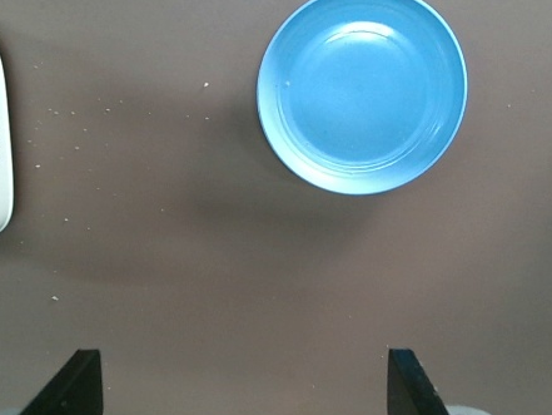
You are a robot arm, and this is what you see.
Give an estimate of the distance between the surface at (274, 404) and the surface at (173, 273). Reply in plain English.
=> It's about 21.4 cm.
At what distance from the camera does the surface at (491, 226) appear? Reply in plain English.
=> About 52.7 cm.
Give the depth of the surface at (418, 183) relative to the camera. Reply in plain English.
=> Around 51.0 cm.
